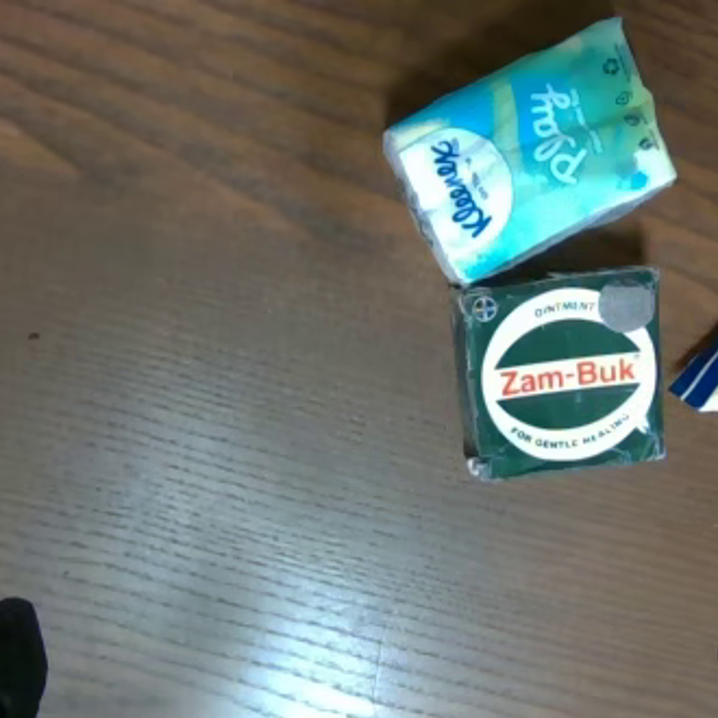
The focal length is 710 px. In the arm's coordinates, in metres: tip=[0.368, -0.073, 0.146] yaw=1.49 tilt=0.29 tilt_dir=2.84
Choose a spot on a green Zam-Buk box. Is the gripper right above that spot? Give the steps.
Green Zam-Buk box: pixel (553, 336)
Going straight down, the gripper lands at: (346, 412)
Offset right in the image ≈ 0.064 m
Offset up in the image ≈ 0.030 m
Image right, in the arm's axes = (cos(yaw), sin(yaw)) = (cos(1.49), sin(1.49)) = (0.081, 0.997)
Image up, in the arm's axes = (-sin(yaw), cos(yaw)) = (-0.997, 0.081)
Move = offset right × image right + offset up × image up = 0.064 × (0.081, 0.997) + 0.030 × (-0.997, 0.081) = (-0.025, 0.066) m
New position = tip + move = (0.368, -0.073) + (-0.025, 0.066) = (0.343, -0.007) m
Length of the move = √((-0.025)² + 0.066²) = 0.071 m
Lined up (within 0.02 m)? 0.071 ≥ 0.02, so no
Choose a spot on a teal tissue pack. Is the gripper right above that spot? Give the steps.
Teal tissue pack: pixel (529, 155)
Going straight down, the gripper lands at: (346, 412)
Offset right in the image ≈ 0.052 m
Offset up in the image ≈ 0.082 m
Image right, in the arm's axes = (cos(yaw), sin(yaw)) = (cos(1.49), sin(1.49)) = (0.081, 0.997)
Image up, in the arm's axes = (-sin(yaw), cos(yaw)) = (-0.997, 0.081)
Move = offset right × image right + offset up × image up = 0.052 × (0.081, 0.997) + 0.082 × (-0.997, 0.081) = (-0.078, 0.058) m
New position = tip + move = (0.368, -0.073) + (-0.078, 0.058) = (0.290, -0.015) m
Length of the move = √((-0.078)² + 0.058²) = 0.097 m
Lined up (within 0.02 m)? 0.097 ≥ 0.02, so no
